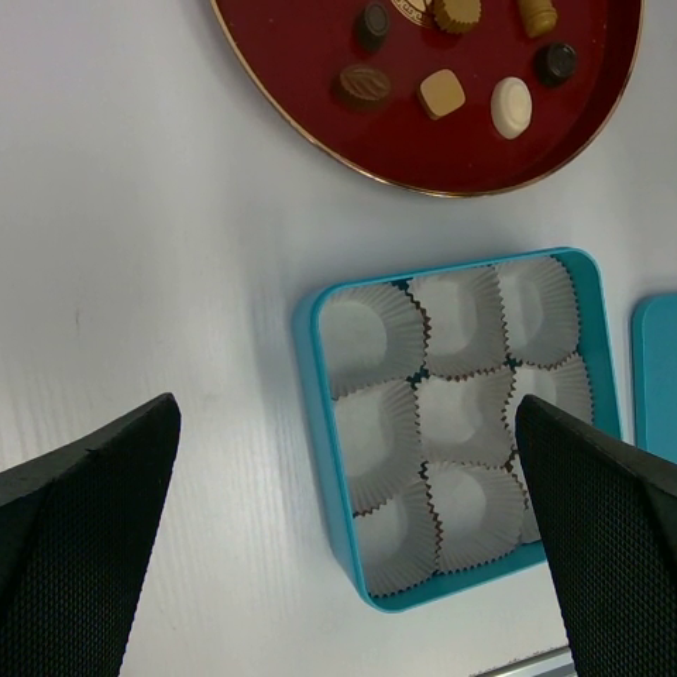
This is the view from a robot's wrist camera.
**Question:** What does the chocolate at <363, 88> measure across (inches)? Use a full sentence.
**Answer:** The chocolate at <363, 88> measures 1.4 inches across.

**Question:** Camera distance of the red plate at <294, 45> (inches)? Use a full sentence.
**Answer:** The red plate at <294, 45> has a depth from the camera of 12.9 inches.

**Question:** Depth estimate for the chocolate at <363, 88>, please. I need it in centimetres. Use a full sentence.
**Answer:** The distance between the lens and the chocolate at <363, 88> is 33.0 centimetres.

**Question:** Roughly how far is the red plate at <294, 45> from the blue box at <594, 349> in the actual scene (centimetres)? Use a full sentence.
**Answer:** A straight line from the red plate at <294, 45> to the blue box at <594, 349> would be 26.5 centimetres long.

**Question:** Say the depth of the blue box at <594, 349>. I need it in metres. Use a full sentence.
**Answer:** The camera sees the blue box at <594, 349> at a depth of 0.357 metres.

